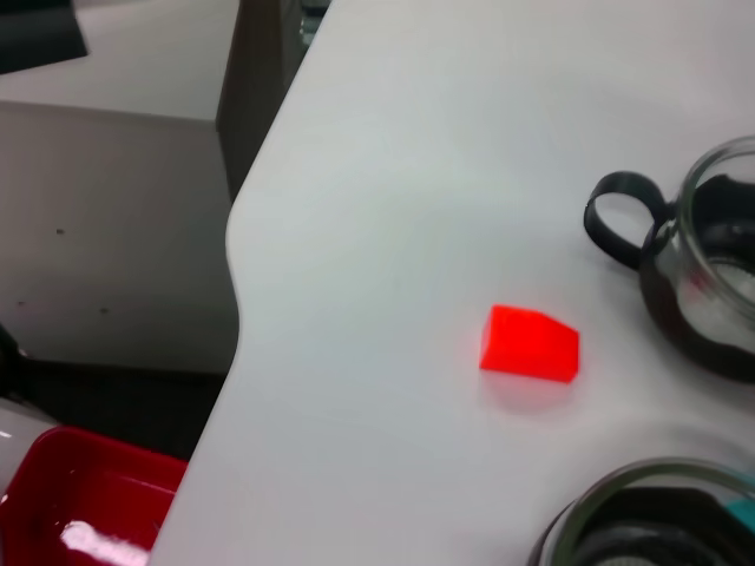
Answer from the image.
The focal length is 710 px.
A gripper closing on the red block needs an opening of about 0.03 m.
